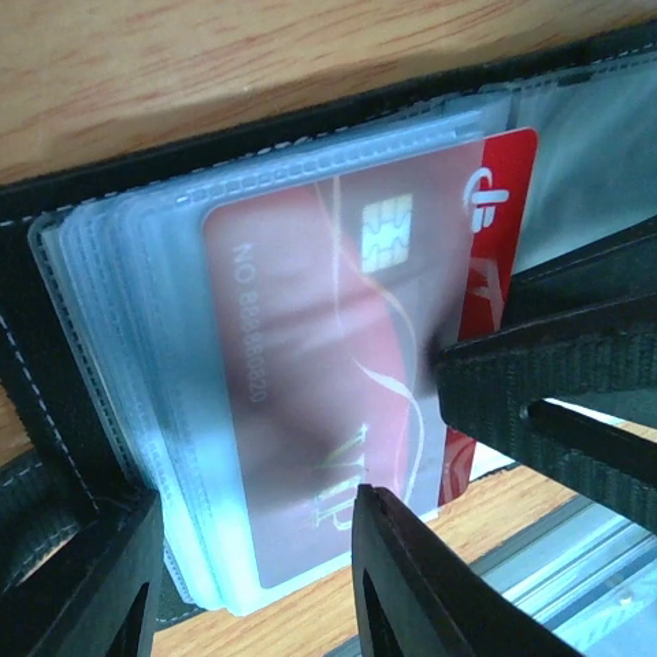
- Pulling the card holder at (607, 101) toward the side edge of the photo it's closest to: right or left?
A. left
B. right
- B
- If a marble started at the card holder at (607, 101) and rolled straight toward the left edge of the photo, would it cross the photo's centre line?
A. yes
B. no
- A
